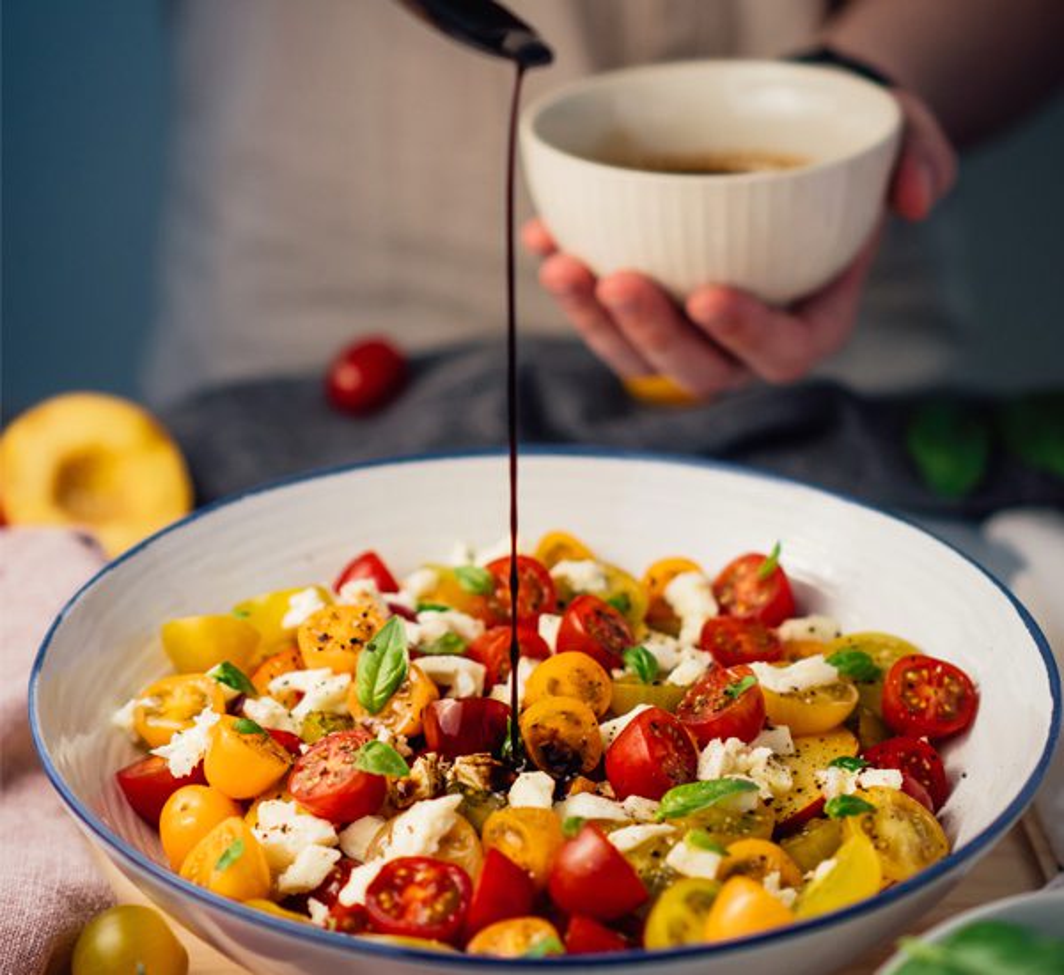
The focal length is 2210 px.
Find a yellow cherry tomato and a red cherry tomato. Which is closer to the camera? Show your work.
Yellow cherry tomato: at (898, 832), depth ≈ 58.6 cm
Red cherry tomato: at (928, 697), depth ≈ 64.6 cm
Compare the depths: 58.6 < 64.6
Closer to the camera: yellow cherry tomato
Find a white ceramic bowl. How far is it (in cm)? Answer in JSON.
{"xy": [713, 210], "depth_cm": 73.0}
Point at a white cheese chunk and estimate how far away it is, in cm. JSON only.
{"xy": [795, 674], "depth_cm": 65.2}
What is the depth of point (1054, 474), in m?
0.91
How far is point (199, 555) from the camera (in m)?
0.72
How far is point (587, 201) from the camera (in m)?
0.75
